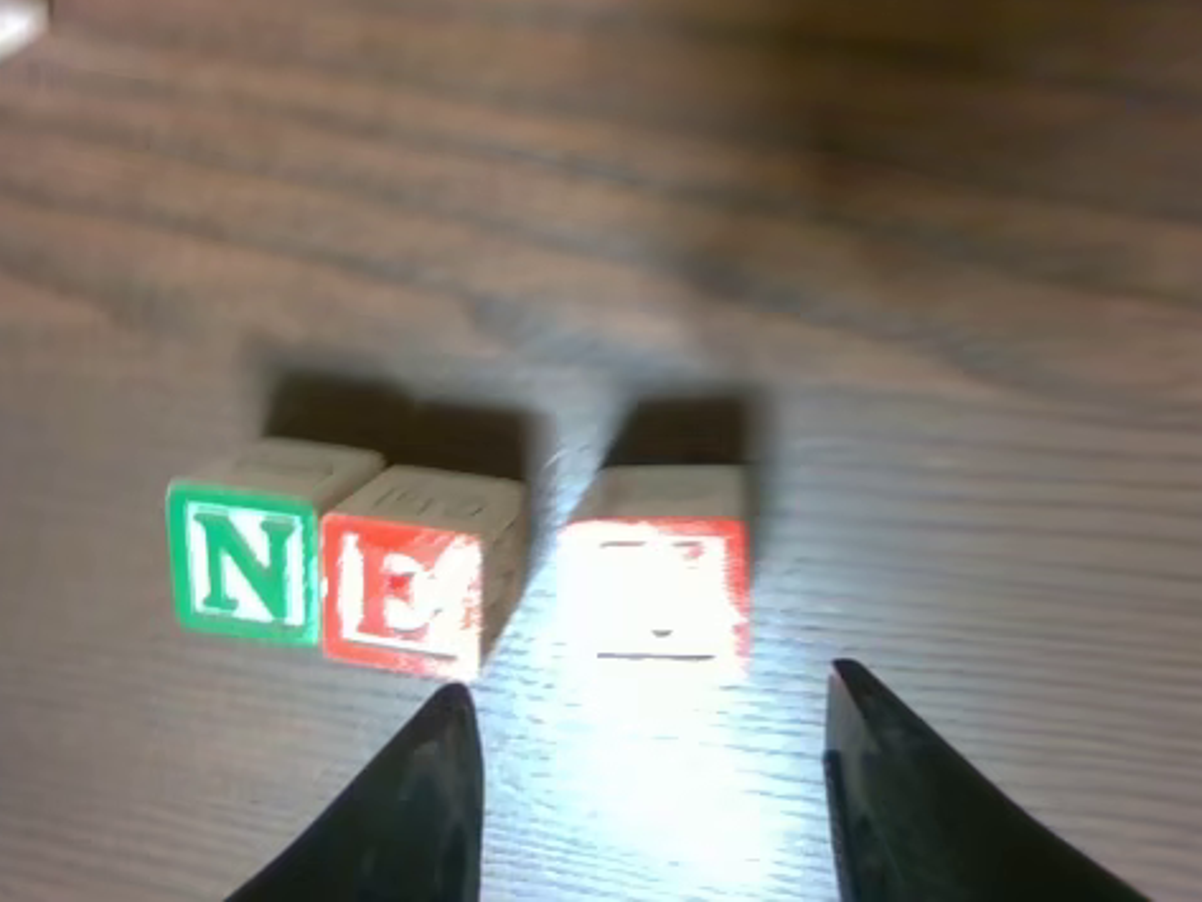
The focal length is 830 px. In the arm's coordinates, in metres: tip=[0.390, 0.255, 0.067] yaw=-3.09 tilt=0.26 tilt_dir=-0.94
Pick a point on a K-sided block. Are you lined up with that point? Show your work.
K-sided block: pixel (651, 542)
Going straight down, the gripper lands at: (670, 588)
Gap right in the image ~ -0.004 m
Gap up in the image ~ 0.008 m
Image right, in the arm's axes = (cos(yaw), sin(yaw)) = (cos(-3.09), sin(-3.09)) = (-0.999, -0.052)
Image up, in the arm's axes = (-sin(yaw), cos(yaw)) = (0.052, -0.999)
Move = gap right * image right + gap up * image up = -0.004 * (-0.999, -0.052) + 0.008 * (0.052, -0.999) = (0.004, -0.008) m
Target = tip + move = (0.390, 0.255) + (0.004, -0.008) = (0.394, 0.247) m
Distance to move = sqrt(0.004**2 + (-0.008)**2) = 0.009 m
Lined up (within 0.02 m)? 0.009 < 0.02, so yes
